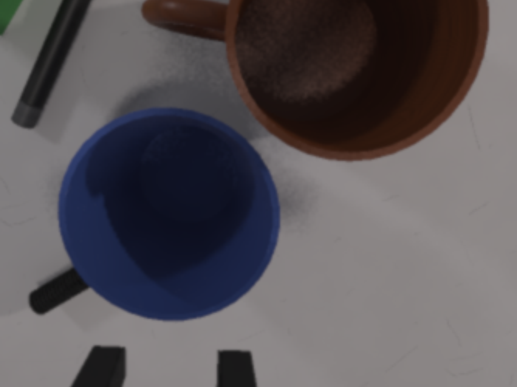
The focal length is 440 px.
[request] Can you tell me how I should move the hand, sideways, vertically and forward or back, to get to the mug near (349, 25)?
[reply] 8.1 cm right, 10.3 cm up and 13.2 cm forward, gripper frame.
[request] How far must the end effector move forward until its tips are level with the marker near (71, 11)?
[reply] Roughly 12.6 cm ahead of the tips.
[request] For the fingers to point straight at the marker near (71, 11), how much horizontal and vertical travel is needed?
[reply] 6.5 cm left and 11.0 cm up, roughly.
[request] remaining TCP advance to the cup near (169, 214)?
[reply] 12.7 cm more.
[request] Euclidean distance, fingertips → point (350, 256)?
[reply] Around 16.0 cm, I'd say.
